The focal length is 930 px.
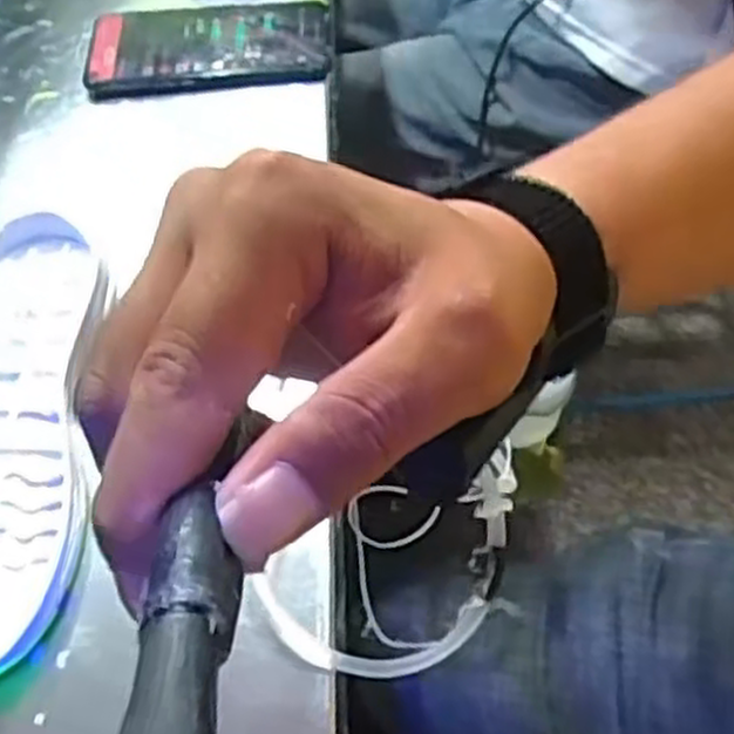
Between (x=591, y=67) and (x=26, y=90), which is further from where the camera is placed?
(x=591, y=67)

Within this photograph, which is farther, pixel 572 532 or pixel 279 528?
pixel 572 532

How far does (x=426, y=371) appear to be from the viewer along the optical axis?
179 mm

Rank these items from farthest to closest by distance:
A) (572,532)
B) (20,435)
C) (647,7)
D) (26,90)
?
(572,532) → (647,7) → (26,90) → (20,435)

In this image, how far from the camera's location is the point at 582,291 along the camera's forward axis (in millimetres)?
253

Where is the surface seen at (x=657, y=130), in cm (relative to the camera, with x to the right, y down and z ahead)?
(8.7, -7.1, 27.7)

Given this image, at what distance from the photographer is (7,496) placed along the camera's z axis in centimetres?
43.1

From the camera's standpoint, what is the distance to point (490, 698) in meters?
0.488

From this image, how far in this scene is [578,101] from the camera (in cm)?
74.1

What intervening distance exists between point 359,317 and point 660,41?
56.9 centimetres

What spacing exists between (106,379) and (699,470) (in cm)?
111.3

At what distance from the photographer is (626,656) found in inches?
18.59

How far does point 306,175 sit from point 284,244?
0.017m

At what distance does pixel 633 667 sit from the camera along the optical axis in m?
0.467

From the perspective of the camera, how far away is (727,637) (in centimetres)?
46.3

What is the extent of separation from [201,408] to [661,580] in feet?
1.254

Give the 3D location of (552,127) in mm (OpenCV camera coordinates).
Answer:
(152, -197, 755)

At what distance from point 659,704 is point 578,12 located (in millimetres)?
500

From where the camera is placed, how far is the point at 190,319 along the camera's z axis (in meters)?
0.183

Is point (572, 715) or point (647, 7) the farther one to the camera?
point (647, 7)

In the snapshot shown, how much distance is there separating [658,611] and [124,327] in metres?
0.372

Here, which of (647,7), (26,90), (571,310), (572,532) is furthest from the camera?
(572,532)

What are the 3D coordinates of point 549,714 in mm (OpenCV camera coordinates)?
(91, 173, 473)
